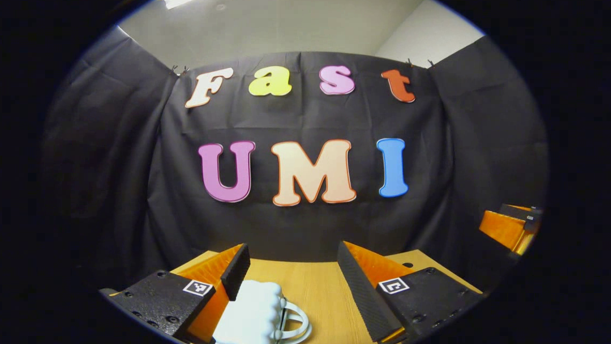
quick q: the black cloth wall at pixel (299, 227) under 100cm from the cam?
yes
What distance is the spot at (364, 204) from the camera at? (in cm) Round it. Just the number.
72
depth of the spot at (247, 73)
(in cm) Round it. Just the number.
77
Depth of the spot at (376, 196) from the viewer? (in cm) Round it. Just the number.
72
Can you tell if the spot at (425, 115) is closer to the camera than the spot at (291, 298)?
no
